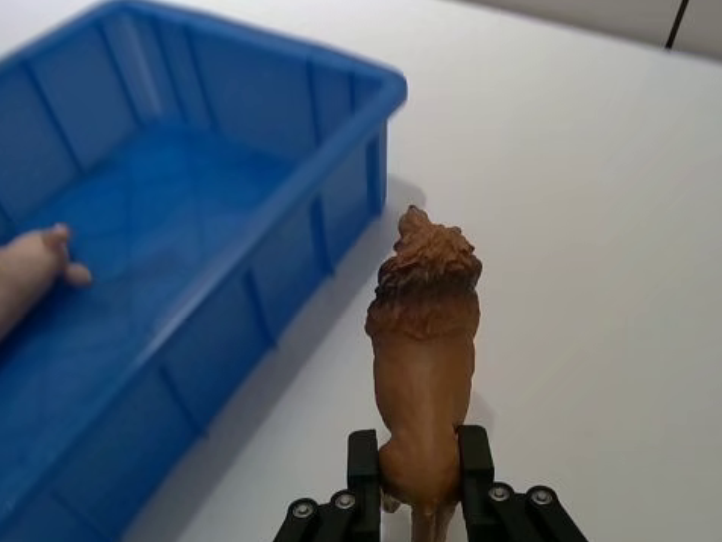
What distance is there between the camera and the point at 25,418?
0.243m

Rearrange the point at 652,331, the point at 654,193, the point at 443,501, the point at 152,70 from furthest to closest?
1. the point at 152,70
2. the point at 654,193
3. the point at 652,331
4. the point at 443,501

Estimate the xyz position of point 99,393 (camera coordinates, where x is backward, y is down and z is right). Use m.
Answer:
(-0.169, 0.034, -0.072)

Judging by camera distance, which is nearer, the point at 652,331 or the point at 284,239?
the point at 284,239

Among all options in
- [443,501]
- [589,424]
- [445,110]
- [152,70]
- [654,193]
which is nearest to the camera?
[443,501]

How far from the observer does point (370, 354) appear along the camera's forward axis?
0.841 ft

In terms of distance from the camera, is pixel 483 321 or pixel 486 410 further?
pixel 483 321

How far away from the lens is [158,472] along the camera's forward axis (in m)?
0.216

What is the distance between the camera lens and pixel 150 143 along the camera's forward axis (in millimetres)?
356

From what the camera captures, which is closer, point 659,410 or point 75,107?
point 659,410

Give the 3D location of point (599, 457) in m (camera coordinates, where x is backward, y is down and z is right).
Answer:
(-0.219, 0.071, 0.091)

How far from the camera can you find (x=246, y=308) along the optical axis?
0.228 meters

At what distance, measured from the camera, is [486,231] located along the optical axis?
0.996 feet

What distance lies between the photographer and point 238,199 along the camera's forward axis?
1.061 feet

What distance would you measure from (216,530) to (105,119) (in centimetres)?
23.7

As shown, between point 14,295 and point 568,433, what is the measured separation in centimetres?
23.4

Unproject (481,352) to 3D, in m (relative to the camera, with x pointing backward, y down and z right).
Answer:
(-0.254, 0.035, 0.052)

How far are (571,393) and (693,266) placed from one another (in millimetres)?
102

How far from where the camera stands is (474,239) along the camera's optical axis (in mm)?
300

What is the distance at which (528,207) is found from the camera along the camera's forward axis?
12.35 inches

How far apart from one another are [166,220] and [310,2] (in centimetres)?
25.4

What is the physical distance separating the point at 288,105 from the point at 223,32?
4.6 cm

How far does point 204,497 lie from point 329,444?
0.161 ft
